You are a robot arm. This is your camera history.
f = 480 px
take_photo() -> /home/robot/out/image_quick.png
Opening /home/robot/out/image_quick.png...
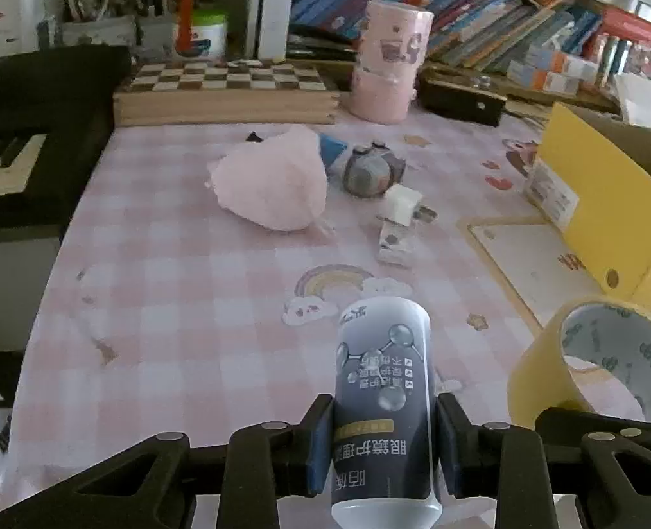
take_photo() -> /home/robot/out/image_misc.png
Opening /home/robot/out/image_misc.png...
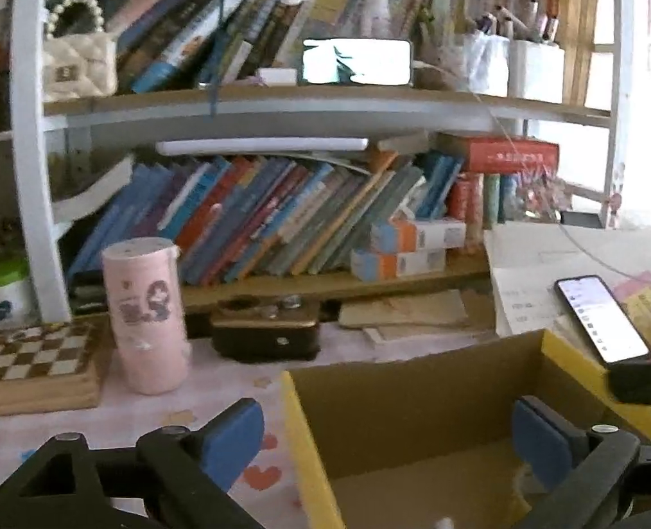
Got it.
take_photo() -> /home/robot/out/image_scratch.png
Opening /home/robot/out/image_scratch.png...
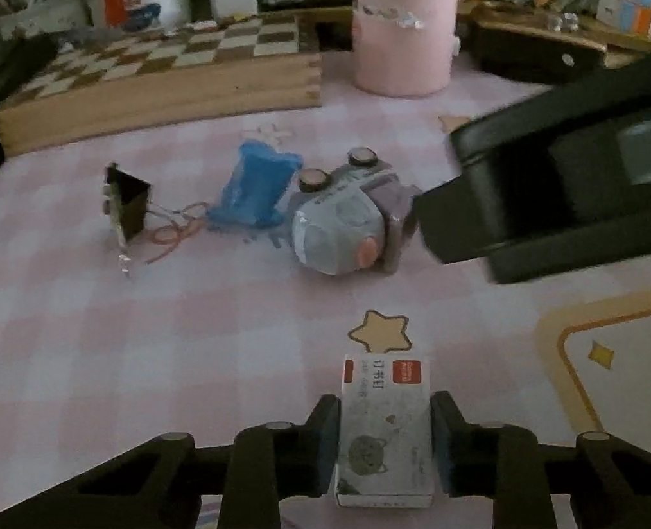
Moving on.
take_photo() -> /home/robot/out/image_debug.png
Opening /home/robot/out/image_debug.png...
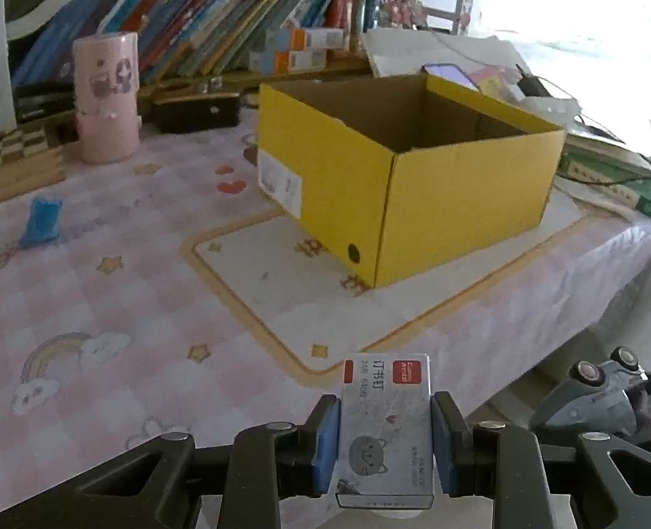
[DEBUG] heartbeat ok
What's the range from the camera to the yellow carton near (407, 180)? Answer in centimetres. 33.9
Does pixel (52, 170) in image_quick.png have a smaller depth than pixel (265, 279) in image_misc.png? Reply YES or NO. YES
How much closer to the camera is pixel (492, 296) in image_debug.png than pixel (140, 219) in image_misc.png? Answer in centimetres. 27.8
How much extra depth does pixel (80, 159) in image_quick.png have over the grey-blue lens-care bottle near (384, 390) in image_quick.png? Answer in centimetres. 32.7
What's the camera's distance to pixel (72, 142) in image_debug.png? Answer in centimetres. 63.4
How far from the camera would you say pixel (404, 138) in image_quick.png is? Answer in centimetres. 60.1
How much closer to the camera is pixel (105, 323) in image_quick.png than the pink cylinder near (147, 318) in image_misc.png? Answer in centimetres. 18.0
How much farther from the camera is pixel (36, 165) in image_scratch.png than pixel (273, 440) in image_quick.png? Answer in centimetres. 23.2
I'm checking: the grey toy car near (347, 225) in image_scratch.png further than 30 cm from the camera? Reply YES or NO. NO
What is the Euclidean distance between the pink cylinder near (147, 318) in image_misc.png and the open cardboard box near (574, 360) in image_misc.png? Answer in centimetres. 41.9
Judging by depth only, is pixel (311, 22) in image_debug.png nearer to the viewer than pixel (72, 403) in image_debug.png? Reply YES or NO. NO
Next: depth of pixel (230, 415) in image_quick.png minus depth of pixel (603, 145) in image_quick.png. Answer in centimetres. -12.3
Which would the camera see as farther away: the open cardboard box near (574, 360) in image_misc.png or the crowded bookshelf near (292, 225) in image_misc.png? crowded bookshelf
